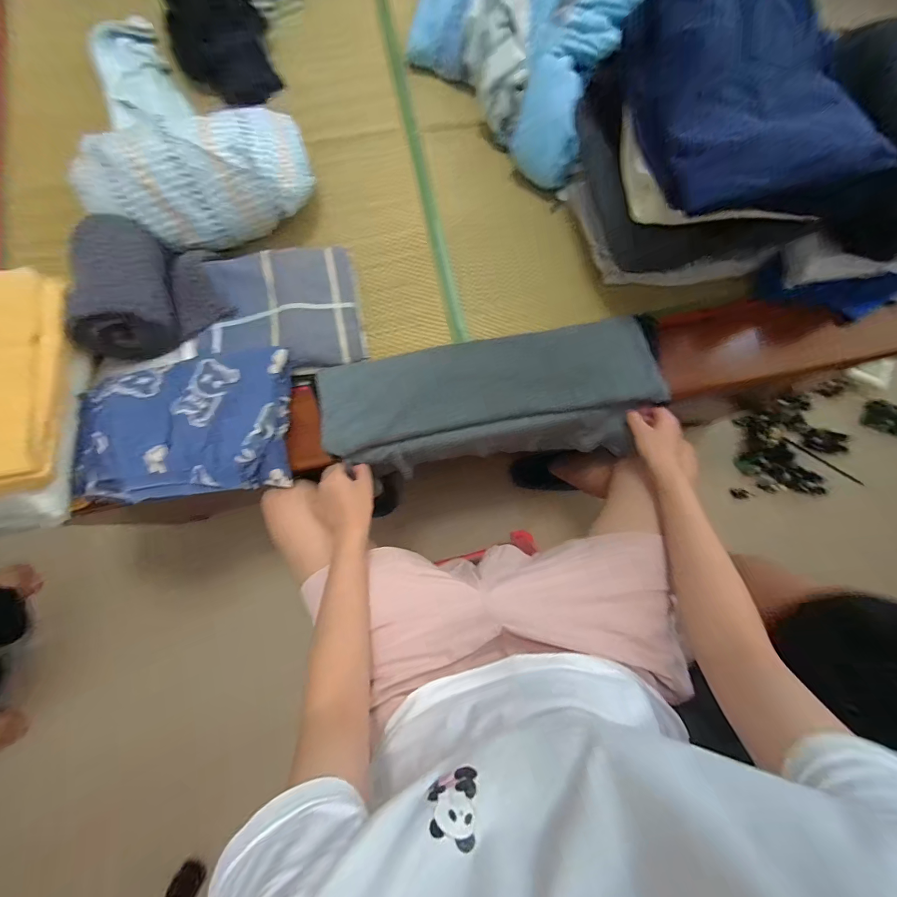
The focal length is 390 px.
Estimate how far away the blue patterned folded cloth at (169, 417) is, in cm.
53.2
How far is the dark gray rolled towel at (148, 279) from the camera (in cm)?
56.8
